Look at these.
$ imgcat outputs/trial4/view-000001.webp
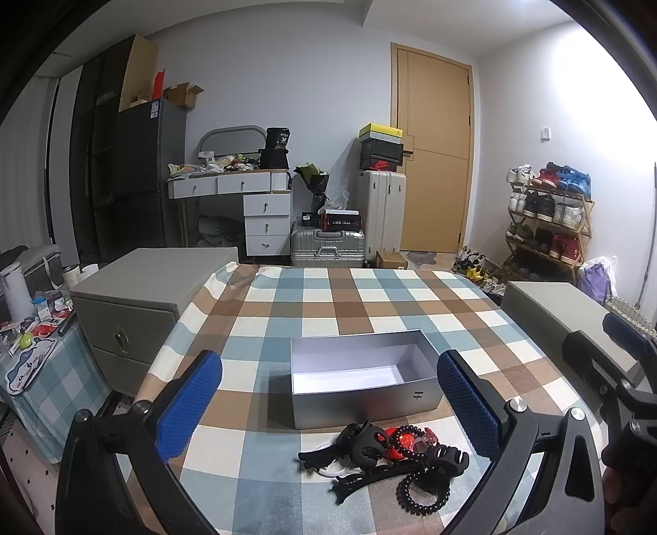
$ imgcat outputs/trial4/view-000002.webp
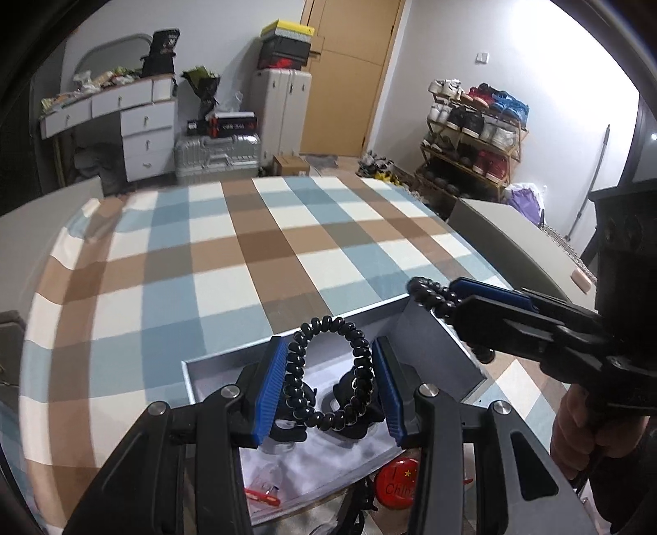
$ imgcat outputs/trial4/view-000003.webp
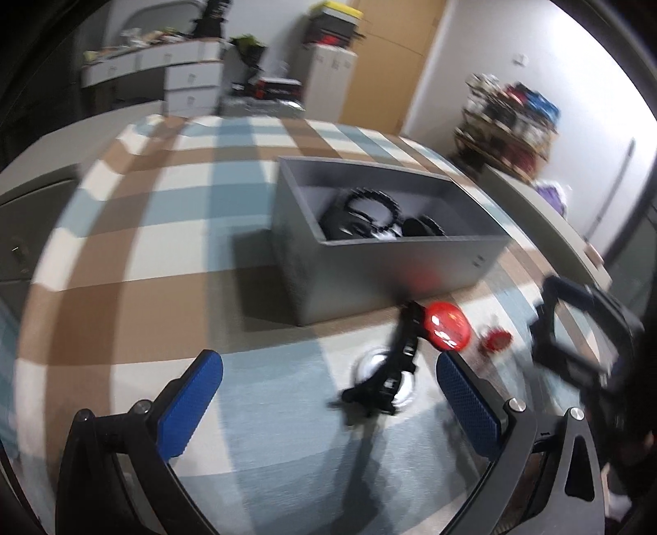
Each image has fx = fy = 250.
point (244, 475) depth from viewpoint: 8.7 cm
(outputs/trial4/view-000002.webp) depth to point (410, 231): 42.4 cm
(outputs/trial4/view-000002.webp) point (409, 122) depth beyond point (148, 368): 164.6 cm
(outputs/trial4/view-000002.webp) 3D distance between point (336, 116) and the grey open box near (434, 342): 231.2 cm
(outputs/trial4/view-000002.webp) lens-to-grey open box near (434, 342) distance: 19.2 cm
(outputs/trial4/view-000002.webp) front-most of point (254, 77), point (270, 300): Point (270, 300)
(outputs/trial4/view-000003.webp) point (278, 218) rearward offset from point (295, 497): 8.3 cm
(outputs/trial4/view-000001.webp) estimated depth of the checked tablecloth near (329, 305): 52.9 cm
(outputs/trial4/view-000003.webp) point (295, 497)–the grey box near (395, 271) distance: 13.1 cm
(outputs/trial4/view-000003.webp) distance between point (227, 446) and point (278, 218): 14.3 cm
